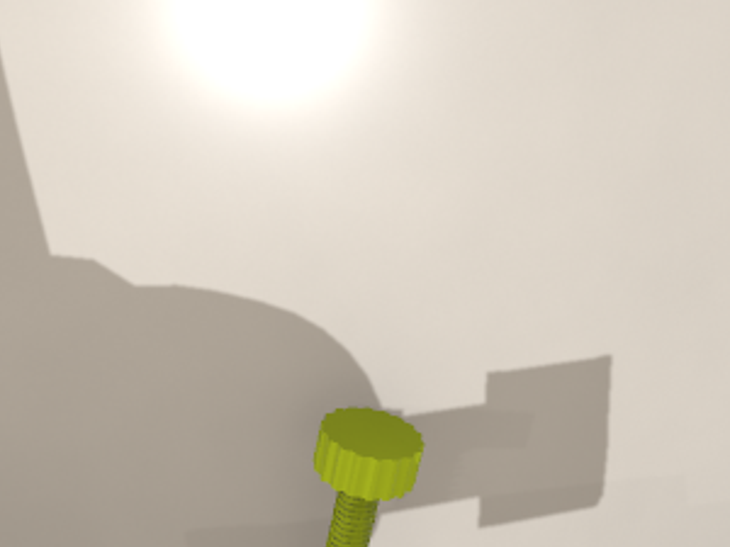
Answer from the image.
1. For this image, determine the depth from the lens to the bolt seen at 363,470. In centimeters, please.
15.3 cm
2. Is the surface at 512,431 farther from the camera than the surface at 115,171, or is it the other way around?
The surface at 512,431
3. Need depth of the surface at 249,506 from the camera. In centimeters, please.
17.1 cm
